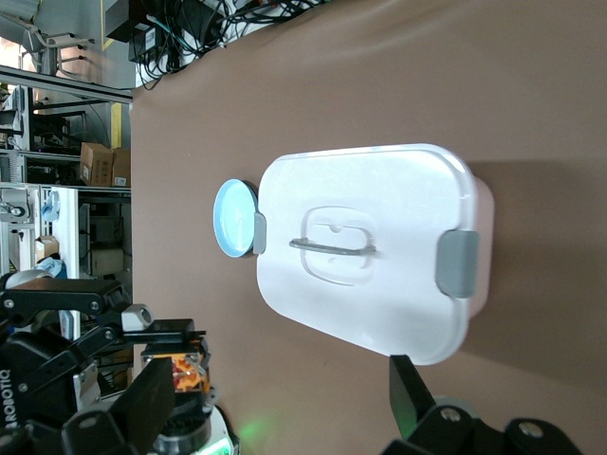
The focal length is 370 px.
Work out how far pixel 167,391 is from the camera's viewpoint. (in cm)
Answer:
14.3 cm
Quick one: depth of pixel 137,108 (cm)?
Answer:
135.2 cm
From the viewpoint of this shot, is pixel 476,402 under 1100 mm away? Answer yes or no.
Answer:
Yes
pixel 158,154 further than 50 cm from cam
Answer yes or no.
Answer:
Yes
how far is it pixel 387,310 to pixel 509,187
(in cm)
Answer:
22.3 cm
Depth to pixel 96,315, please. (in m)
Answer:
0.219 m
